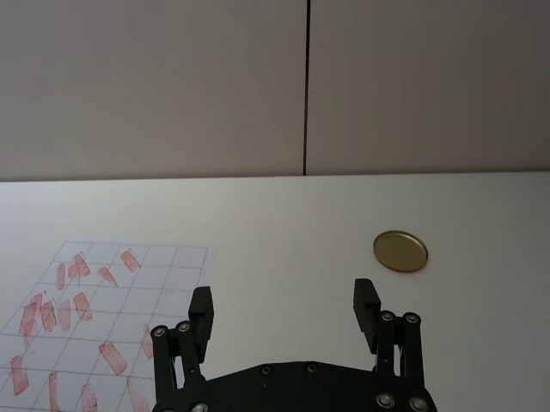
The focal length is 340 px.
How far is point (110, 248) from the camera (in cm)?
42.1
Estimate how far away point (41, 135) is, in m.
0.479
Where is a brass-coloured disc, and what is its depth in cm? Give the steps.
Pixel: (400, 250)
Endpoints: (373, 251), (427, 251)
Size in pixels = 427 - 373 = 54 px
True size ~ 6.3 cm
Distance from the camera = focal length * true size / size in pixels = 340 * 6.3 / 54 = 39.7 cm
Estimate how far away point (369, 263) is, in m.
0.393
